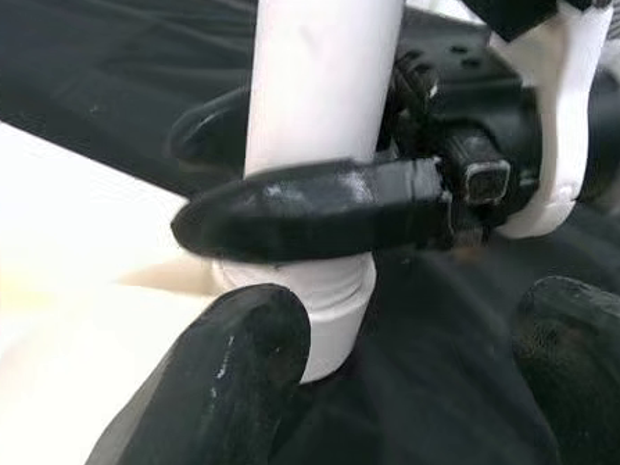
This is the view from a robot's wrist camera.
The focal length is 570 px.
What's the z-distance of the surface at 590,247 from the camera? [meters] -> 0.295 meters
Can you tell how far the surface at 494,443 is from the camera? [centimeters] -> 19.5 centimeters
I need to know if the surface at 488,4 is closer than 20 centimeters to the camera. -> yes
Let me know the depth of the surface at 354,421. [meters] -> 0.194 meters
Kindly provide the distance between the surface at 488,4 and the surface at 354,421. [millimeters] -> 139 millimeters
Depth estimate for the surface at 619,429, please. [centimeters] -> 6.1 centimeters
